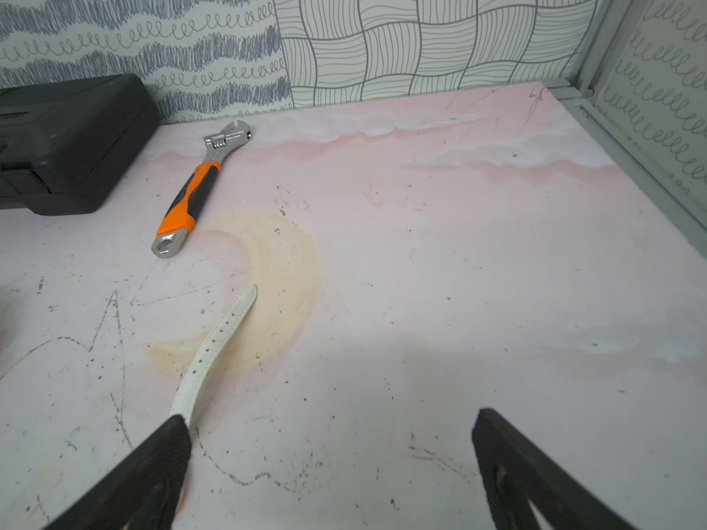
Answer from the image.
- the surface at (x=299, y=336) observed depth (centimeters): 20.5
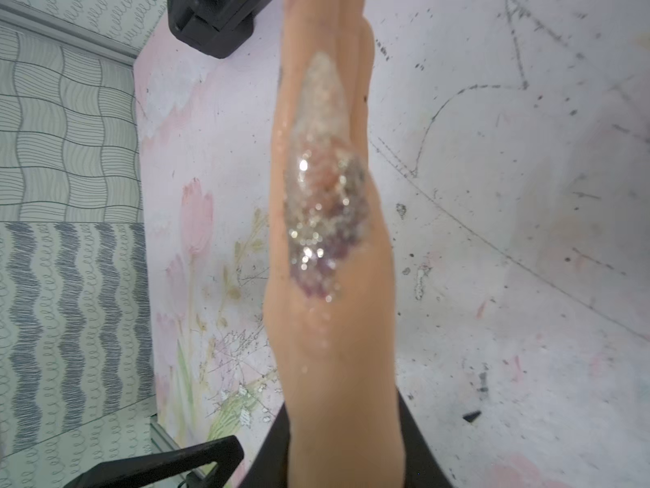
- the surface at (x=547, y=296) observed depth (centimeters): 13.8
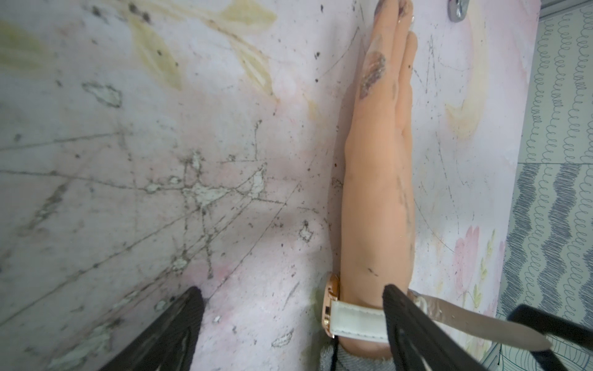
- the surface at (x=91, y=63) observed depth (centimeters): 7.1
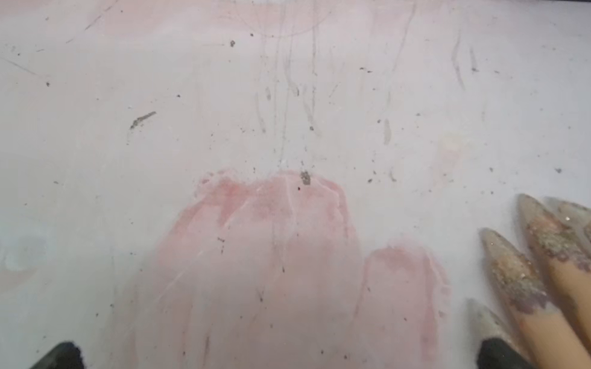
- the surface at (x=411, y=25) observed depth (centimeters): 21.8
